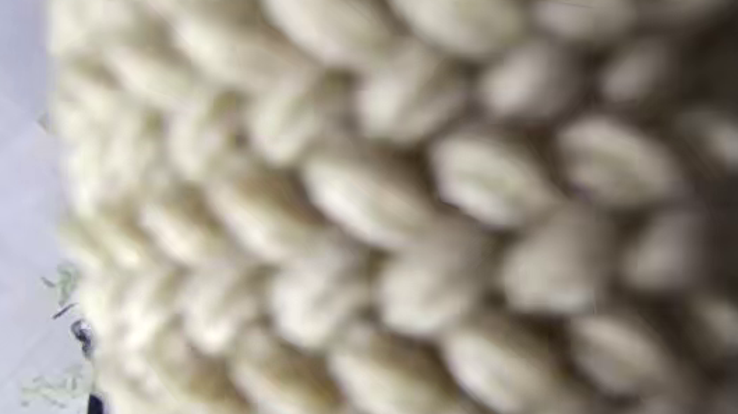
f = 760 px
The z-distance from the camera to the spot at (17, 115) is 41 cm.
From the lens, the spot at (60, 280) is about 42 cm away.
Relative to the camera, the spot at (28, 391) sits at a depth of 42 cm.
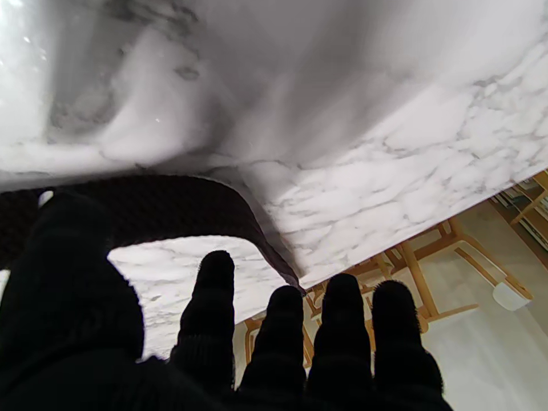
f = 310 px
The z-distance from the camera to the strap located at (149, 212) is 13 cm.
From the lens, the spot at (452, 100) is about 18 cm away.
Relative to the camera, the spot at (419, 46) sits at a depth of 13 cm.
